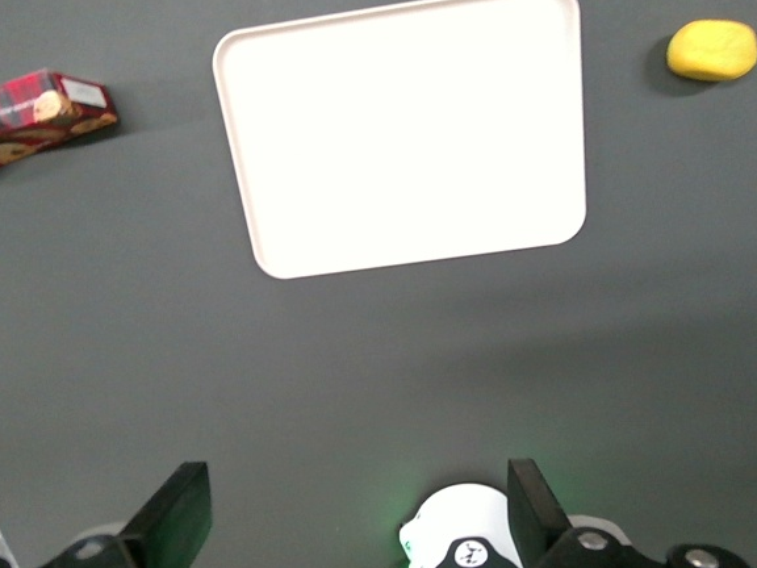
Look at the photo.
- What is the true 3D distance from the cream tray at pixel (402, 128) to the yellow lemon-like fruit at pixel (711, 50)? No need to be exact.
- 31 centimetres.
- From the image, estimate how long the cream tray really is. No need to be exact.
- 38 centimetres.
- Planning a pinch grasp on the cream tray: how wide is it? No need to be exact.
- 27 centimetres.
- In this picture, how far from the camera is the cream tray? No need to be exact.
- 55 centimetres.
